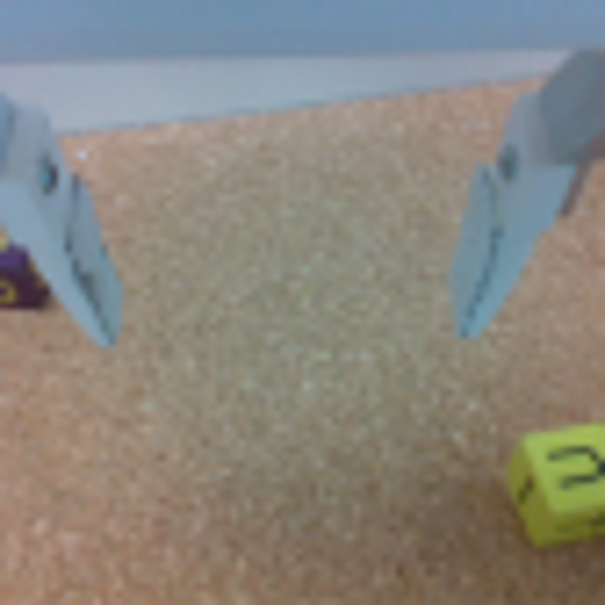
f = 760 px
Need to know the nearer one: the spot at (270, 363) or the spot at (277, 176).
spot at (270, 363)

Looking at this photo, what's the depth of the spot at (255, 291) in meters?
0.392

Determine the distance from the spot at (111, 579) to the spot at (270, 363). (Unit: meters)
0.117

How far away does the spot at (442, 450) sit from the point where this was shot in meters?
0.337

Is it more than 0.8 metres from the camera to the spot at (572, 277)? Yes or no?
no

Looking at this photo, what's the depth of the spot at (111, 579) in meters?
0.305

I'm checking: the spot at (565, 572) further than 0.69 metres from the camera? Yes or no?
no

